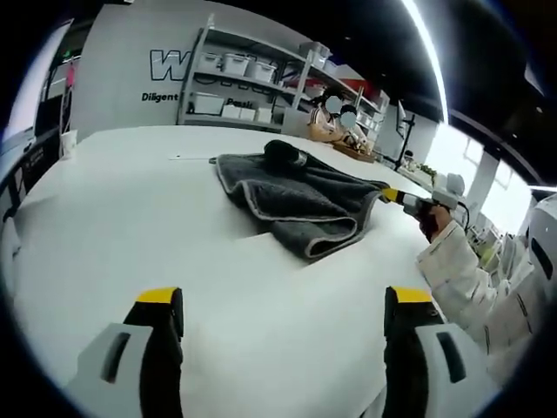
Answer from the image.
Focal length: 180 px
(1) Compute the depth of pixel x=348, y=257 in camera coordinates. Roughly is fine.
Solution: 266 millimeters
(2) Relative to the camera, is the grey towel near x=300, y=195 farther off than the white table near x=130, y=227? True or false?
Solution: true
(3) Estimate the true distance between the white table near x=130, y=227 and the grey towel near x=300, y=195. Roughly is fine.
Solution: 257 millimeters
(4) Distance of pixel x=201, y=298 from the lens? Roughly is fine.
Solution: 150 millimeters
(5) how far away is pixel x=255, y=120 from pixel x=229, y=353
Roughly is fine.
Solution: 2769 millimeters
